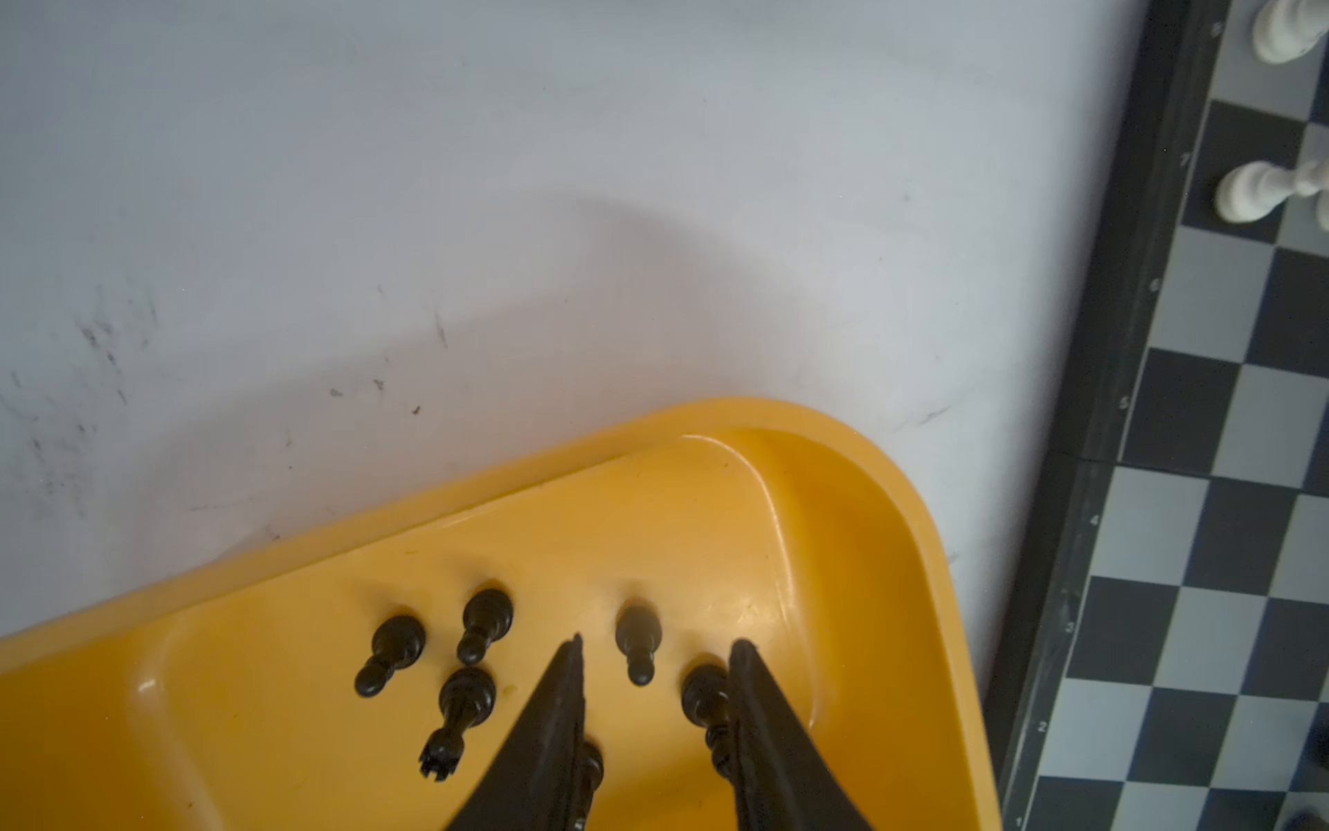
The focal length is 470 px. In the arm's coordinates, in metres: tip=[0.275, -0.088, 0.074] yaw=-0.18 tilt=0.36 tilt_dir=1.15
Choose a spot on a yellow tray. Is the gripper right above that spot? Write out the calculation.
Yellow tray: pixel (182, 708)
Spot straight below the gripper: (636, 541)
Gap right in the picture ≈ -0.147 m
Gap up in the picture ≈ -0.047 m
Picture right, in the arm's axes = (cos(yaw), sin(yaw)) = (cos(-0.18), sin(-0.18)) = (0.984, -0.179)
Picture up, in the arm's axes = (-sin(yaw), cos(yaw)) = (0.179, 0.984)
Move = gap right * picture right + gap up * picture up = -0.147 * (0.984, -0.179) + (-0.047) * (0.179, 0.984) = (-0.153, -0.020) m
New position = tip + move = (0.275, -0.088) + (-0.153, -0.020) = (0.122, -0.108) m
Distance to move = sqrt((-0.153)^2 + (-0.020)^2) = 0.154 m
Lined up (within 0.02 m)? 0.154 >= 0.02, so no
